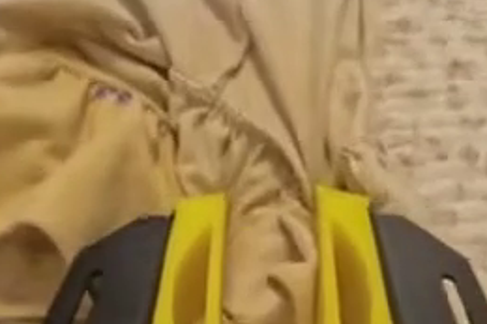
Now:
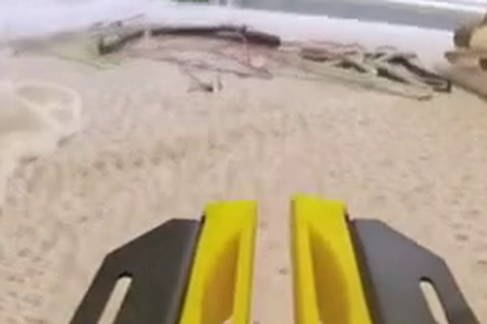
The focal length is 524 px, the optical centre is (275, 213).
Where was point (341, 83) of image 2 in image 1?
out of view
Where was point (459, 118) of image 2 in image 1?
out of view
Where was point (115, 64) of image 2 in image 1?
out of view
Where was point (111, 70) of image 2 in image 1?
out of view
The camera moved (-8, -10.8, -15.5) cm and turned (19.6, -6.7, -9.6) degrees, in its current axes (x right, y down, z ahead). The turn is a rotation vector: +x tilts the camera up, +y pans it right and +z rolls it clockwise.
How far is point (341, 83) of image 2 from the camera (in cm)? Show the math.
Same point in image 1: out of view, so can't triangulate
Estimated depth ≈ 118.0 cm
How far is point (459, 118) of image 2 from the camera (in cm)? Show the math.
Same point in image 1: out of view, so can't triangulate
Estimated depth ≈ 100.2 cm
